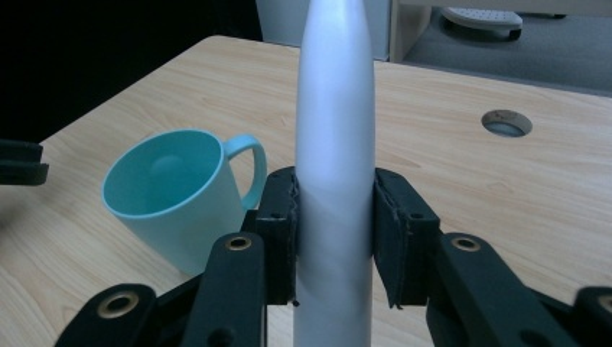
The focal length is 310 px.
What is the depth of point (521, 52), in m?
1.533
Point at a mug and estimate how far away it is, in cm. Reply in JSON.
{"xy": [176, 194], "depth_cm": 27.4}
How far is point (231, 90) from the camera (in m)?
0.477
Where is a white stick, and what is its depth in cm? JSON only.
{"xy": [334, 158], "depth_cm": 8.8}
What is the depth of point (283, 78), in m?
0.481
